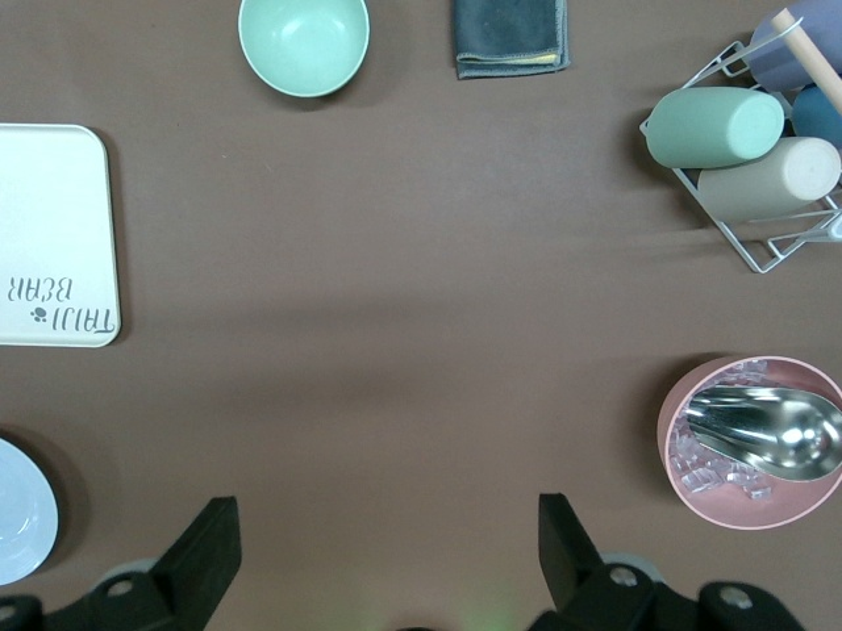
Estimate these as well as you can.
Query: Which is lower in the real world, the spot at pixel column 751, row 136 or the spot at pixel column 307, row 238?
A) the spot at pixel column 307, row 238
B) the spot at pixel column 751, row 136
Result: A) the spot at pixel column 307, row 238
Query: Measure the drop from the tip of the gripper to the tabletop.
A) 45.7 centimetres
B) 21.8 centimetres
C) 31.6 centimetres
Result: A) 45.7 centimetres
